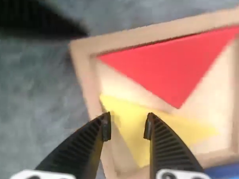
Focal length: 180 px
What distance is the yellow triangle at (180, 129) from the camera at? Reply in plain English.
Answer:
The camera sees the yellow triangle at (180, 129) at a depth of 141 mm.
What distance is the square wooden tray at (83, 74) from the camera at? Reply in plain English.
Answer:
The camera sees the square wooden tray at (83, 74) at a depth of 119 mm.
What distance is the spot at pixel (1, 62) from the camera at? Reply in plain English.
Answer:
The camera sees the spot at pixel (1, 62) at a depth of 114 mm.
What distance is the spot at pixel (152, 120) from the camera at? Reply in plain English.
Answer:
The camera sees the spot at pixel (152, 120) at a depth of 118 mm.
